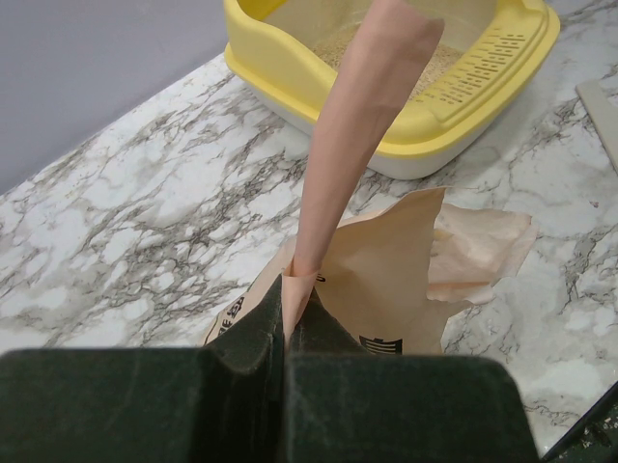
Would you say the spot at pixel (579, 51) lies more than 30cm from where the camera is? Yes.
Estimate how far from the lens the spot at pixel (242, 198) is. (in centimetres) About 48.3cm.
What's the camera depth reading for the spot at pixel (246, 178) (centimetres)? About 49.8cm.
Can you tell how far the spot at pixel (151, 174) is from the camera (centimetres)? About 54.6cm.
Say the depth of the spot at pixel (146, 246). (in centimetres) About 47.8cm.
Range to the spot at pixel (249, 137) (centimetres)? About 53.7cm.
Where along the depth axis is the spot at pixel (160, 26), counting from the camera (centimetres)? About 60.1cm.
